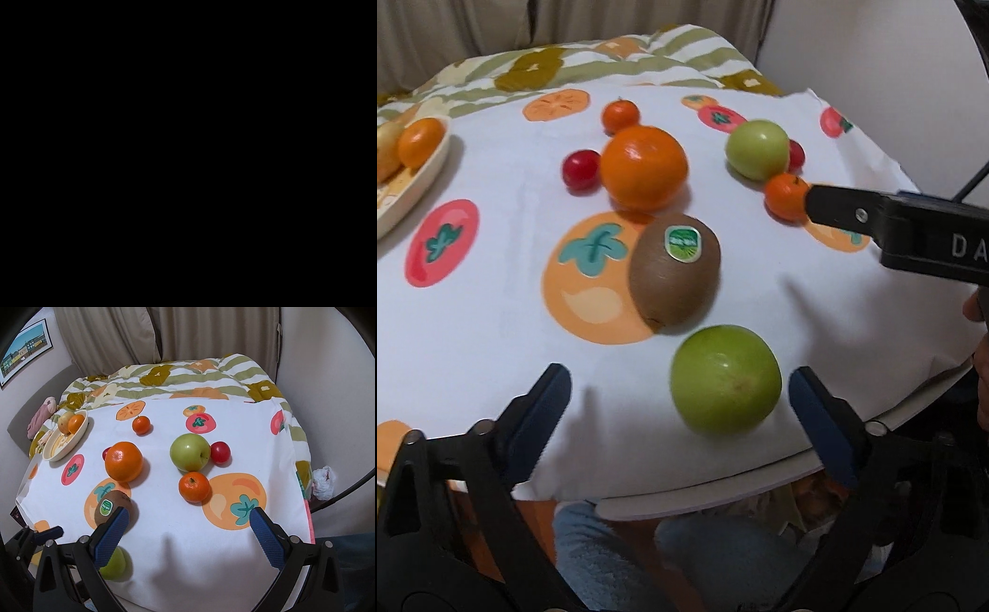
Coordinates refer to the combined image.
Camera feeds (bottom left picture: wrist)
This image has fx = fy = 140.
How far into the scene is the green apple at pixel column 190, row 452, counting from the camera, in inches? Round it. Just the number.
7

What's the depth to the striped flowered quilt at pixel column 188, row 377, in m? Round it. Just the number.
0.69

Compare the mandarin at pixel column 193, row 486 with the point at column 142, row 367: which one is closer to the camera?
mandarin at pixel column 193, row 486

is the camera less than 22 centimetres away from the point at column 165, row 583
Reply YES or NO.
YES.

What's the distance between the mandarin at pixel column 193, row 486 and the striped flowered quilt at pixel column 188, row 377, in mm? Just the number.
739

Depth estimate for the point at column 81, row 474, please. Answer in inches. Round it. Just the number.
9

